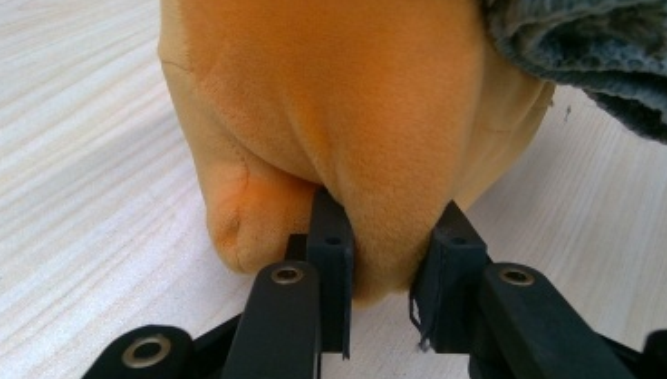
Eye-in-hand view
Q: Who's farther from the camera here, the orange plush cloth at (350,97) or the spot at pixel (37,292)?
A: spot at pixel (37,292)
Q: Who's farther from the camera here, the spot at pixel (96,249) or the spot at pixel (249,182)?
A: spot at pixel (96,249)
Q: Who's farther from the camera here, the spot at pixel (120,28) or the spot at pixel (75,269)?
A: spot at pixel (120,28)
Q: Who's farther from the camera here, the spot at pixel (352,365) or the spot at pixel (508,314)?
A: spot at pixel (352,365)
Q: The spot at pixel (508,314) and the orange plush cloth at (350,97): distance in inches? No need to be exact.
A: 2
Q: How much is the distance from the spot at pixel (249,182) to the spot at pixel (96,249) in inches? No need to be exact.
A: 3
